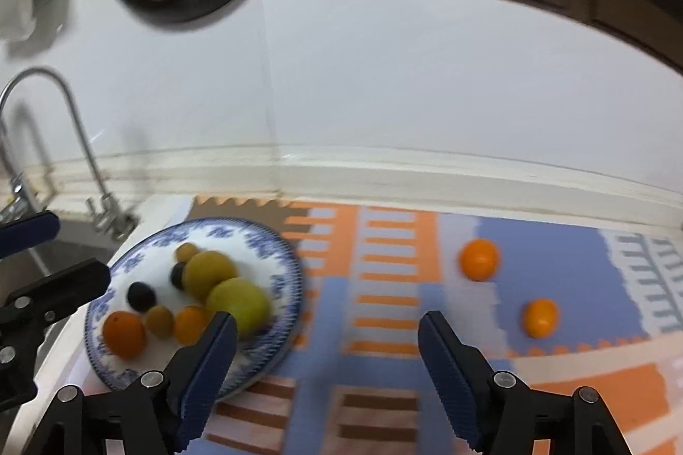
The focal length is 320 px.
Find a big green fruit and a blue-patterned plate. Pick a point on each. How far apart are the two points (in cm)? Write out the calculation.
Big green fruit: at (240, 304), depth ≈ 21.2 cm
Blue-patterned plate: at (282, 281), depth ≈ 27.3 cm
Gap in the image plane ≈ 2.3 cm
Depth gap = 27.3 - 21.2 = 6.1 cm
Straight-line distance = √(gap in the image plane² + depth gap²) = √(2.3² + 6.1²) = 6.5 cm
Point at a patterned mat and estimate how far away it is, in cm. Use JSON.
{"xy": [375, 415], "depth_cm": 18.7}
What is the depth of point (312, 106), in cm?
33.7
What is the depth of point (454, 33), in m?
0.258
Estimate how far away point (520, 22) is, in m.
0.231
